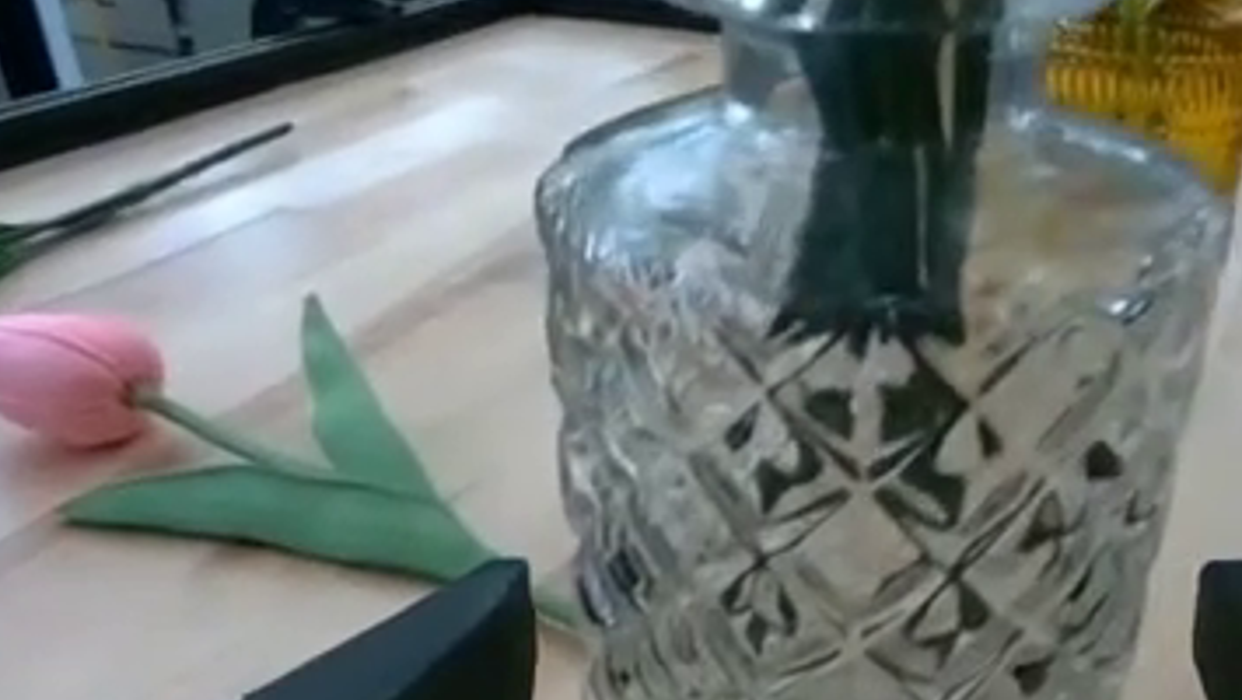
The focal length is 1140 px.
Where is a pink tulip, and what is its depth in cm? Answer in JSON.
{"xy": [54, 369], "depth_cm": 25.4}
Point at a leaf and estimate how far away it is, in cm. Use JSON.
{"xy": [344, 523], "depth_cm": 23.1}
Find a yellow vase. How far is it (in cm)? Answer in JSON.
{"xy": [1159, 64], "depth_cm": 25.2}
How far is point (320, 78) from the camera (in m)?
0.567
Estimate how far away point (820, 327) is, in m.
0.076
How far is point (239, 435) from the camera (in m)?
0.264
